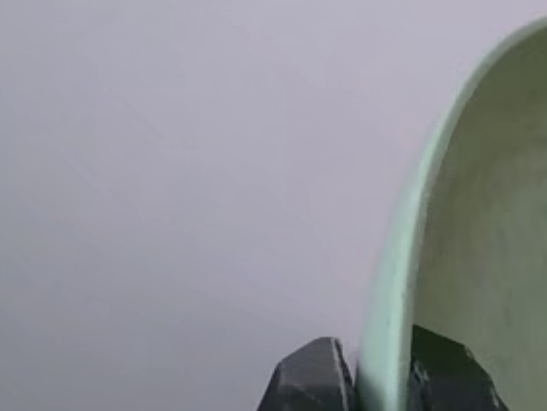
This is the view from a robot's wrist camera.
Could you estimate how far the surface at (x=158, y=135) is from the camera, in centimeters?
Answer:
86.2
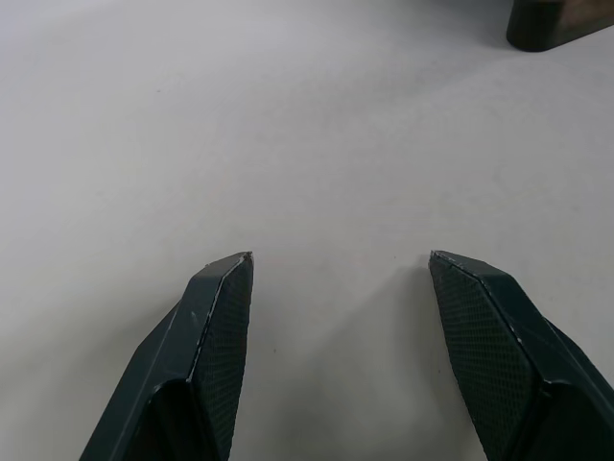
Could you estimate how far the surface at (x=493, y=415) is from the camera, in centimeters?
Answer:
7.1
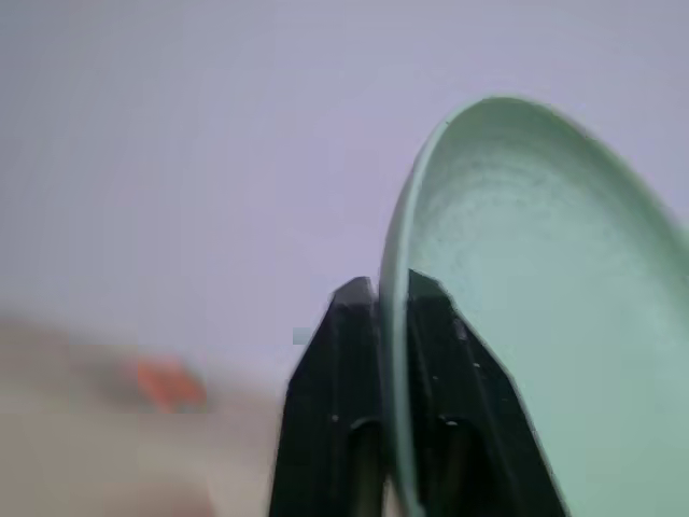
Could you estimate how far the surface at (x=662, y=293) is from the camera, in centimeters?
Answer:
18.8
